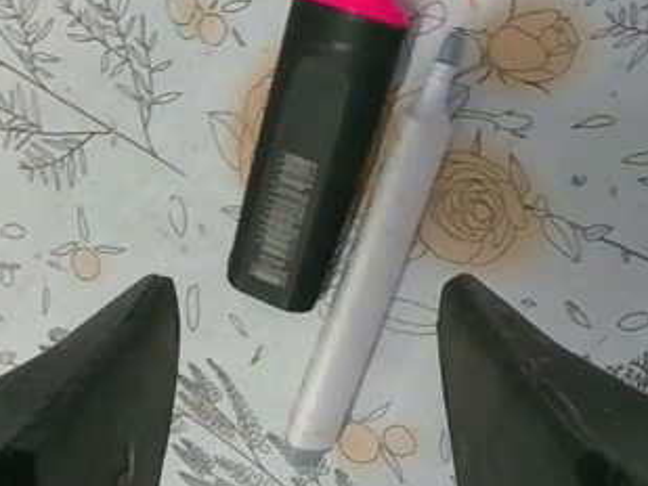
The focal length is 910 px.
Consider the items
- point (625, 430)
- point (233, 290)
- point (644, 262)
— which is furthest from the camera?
point (233, 290)

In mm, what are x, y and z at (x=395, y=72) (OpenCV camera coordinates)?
(17, -40, 211)

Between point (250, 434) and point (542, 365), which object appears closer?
point (542, 365)

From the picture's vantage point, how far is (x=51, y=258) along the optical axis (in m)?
0.257

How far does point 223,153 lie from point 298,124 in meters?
0.032

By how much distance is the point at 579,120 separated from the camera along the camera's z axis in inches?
7.83

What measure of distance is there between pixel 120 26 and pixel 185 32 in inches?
0.77

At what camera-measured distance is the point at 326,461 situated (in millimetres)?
239

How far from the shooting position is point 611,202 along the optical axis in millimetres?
200

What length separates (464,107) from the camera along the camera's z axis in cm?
20.8

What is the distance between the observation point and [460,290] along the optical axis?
0.444 ft

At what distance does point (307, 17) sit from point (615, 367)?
0.105m

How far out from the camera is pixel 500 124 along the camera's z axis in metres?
0.205

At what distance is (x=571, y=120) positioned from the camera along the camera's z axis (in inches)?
7.86

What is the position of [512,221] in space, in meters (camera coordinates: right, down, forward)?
(0.043, -0.005, 0.209)

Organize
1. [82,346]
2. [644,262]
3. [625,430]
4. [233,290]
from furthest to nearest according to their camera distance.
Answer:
1. [233,290]
2. [644,262]
3. [82,346]
4. [625,430]

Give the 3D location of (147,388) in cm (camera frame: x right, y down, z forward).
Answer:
(-2.3, 1.9, 12.2)

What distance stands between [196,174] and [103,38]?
0.044 meters

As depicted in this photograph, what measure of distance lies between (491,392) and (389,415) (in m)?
0.127

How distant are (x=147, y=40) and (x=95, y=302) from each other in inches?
2.94

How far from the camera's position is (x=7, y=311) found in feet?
0.874

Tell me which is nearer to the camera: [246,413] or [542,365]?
[542,365]

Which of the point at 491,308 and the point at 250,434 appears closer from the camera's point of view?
the point at 491,308
